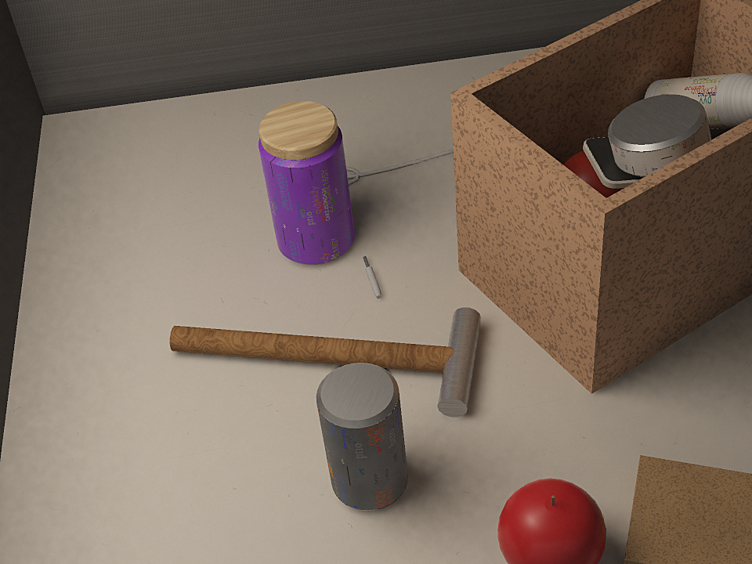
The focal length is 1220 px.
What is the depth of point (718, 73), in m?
1.192
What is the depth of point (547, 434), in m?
1.066
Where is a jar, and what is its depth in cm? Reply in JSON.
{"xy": [306, 182], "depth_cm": 115.2}
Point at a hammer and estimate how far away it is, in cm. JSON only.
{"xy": [354, 351], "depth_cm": 112.1}
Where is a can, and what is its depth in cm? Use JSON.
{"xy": [363, 435], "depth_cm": 94.8}
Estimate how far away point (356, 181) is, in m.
1.321
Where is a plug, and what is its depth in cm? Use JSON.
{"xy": [372, 279], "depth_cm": 120.7}
